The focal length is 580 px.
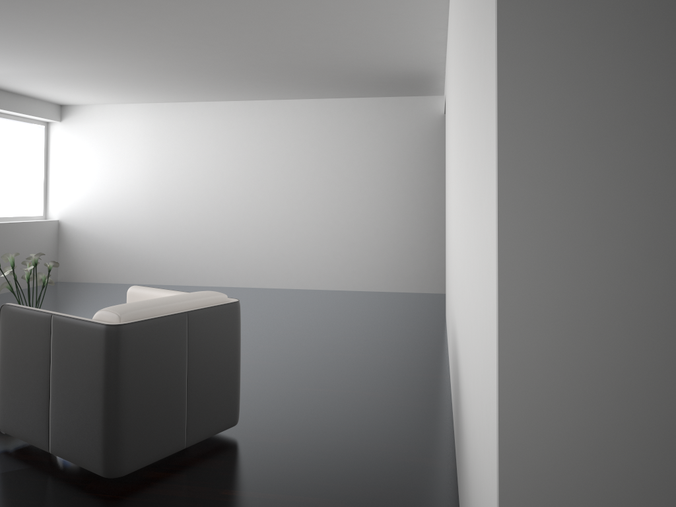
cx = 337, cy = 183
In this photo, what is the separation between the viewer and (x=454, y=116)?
284 centimetres

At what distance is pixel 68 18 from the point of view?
431cm

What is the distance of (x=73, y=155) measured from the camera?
27.0 feet

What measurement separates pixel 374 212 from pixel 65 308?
3740 mm

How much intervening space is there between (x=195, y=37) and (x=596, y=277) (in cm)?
447

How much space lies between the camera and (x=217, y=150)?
786 cm

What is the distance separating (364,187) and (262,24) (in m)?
3.45

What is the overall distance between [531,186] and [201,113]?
294 inches

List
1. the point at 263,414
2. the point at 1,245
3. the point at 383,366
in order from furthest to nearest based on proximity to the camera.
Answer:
the point at 1,245
the point at 383,366
the point at 263,414

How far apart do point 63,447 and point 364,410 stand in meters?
1.51

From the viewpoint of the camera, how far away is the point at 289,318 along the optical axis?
5.72 meters

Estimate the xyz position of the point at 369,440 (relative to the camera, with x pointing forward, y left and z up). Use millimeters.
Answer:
(2816, -152, -1244)

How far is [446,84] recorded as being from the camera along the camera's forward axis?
5.36 meters

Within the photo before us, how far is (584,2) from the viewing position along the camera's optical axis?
31.8 inches

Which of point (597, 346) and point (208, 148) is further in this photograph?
point (208, 148)

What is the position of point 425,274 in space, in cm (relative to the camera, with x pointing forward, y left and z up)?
(735, -111, -114)

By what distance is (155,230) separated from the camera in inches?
314

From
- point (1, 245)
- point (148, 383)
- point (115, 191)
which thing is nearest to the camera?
point (148, 383)

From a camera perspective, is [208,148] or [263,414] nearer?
[263,414]

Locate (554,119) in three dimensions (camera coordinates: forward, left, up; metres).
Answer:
(0.81, -0.30, 0.09)

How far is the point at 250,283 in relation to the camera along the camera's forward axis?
25.4ft

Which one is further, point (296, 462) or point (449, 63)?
point (449, 63)

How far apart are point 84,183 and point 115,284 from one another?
1495mm
